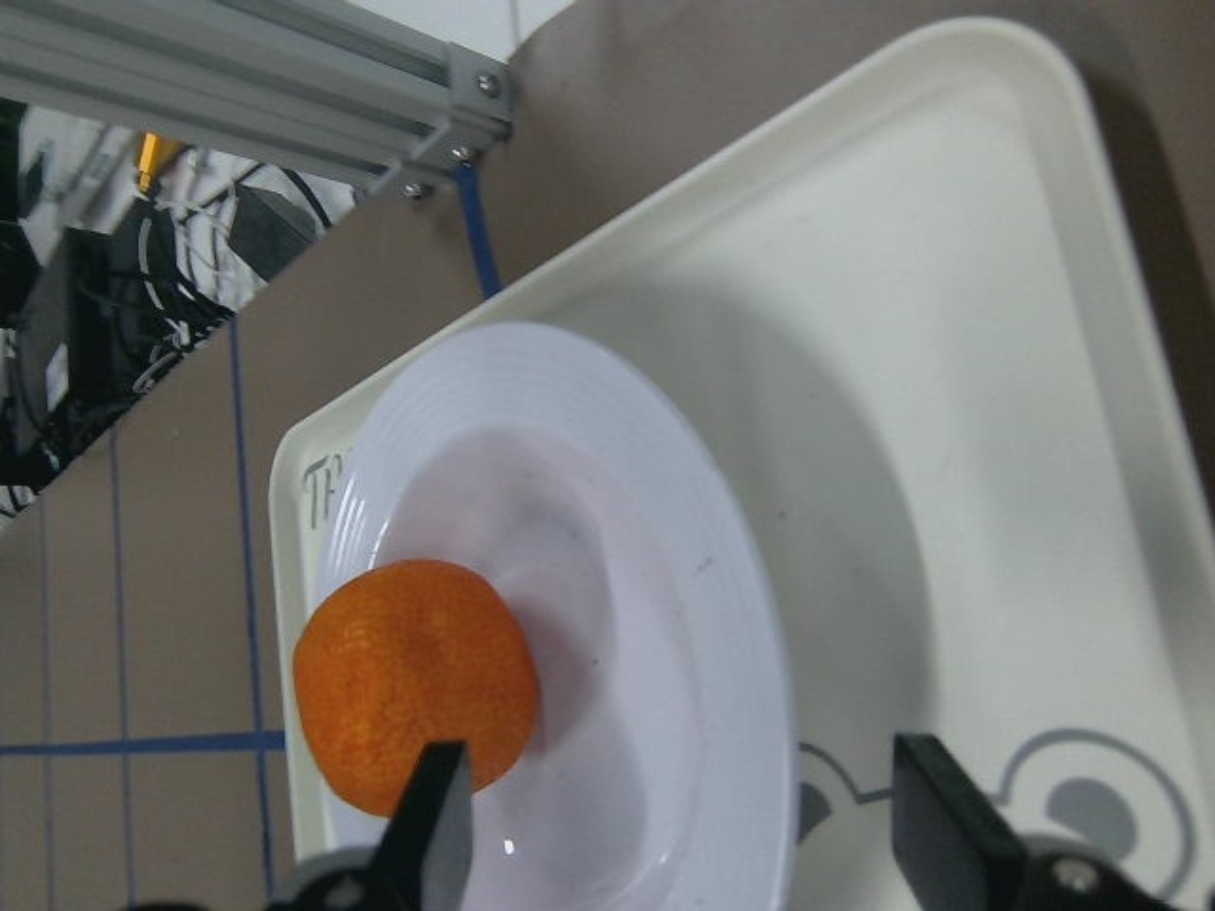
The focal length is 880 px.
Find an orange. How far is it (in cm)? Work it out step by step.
Pixel: (411, 655)
Opposite edges: (300, 716), (526, 649)
Span in pixels = sqrt((526 - 300)**2 + (716 - 649)**2) = 236 px
Real span ~ 6.7 cm
Depth = focal length * real span / span in pixels = 880 * 6.7 / 236 = 25.0 cm
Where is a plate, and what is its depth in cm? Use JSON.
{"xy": [521, 456], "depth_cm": 27.9}
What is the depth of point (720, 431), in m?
0.249
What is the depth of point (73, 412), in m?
0.829
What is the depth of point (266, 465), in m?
0.471
